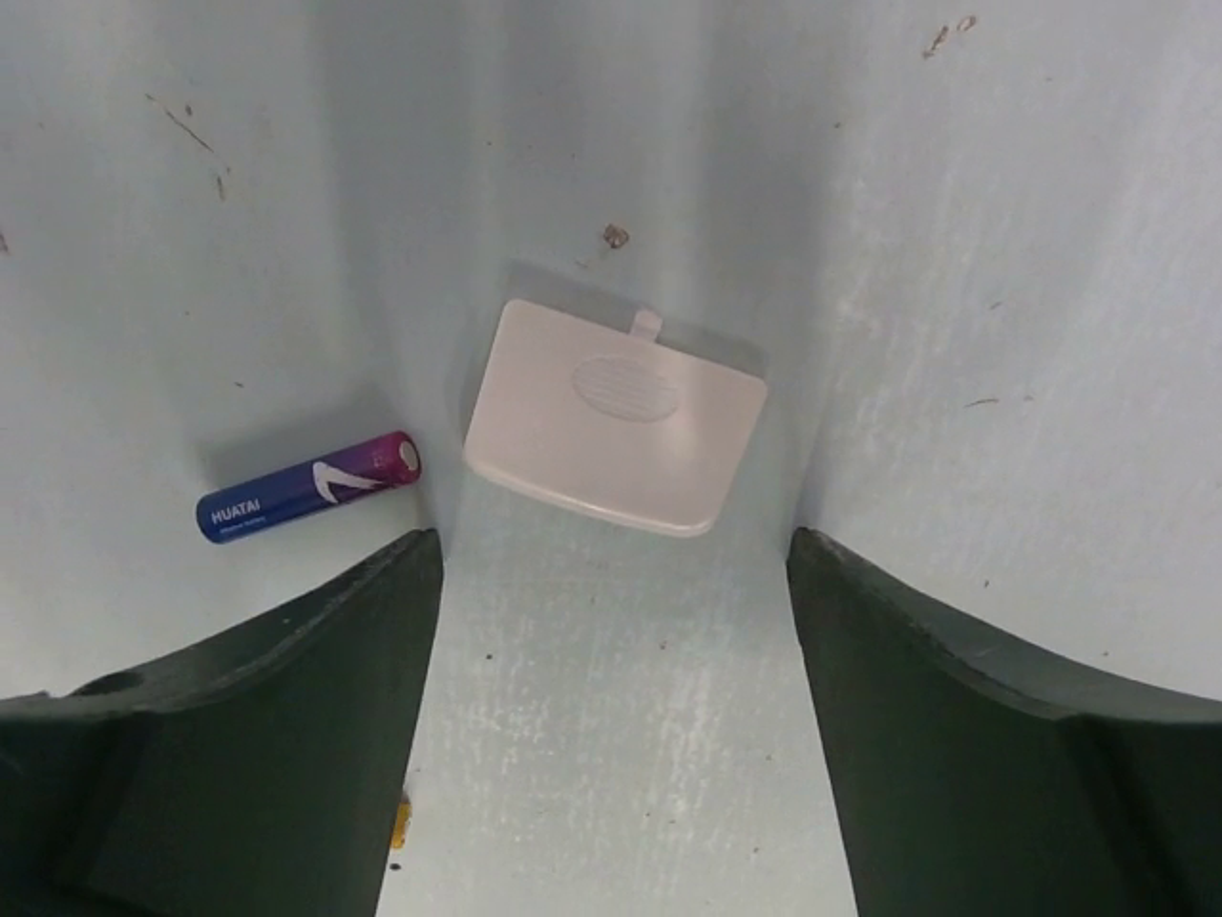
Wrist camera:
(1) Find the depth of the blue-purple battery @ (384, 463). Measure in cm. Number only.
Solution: 13
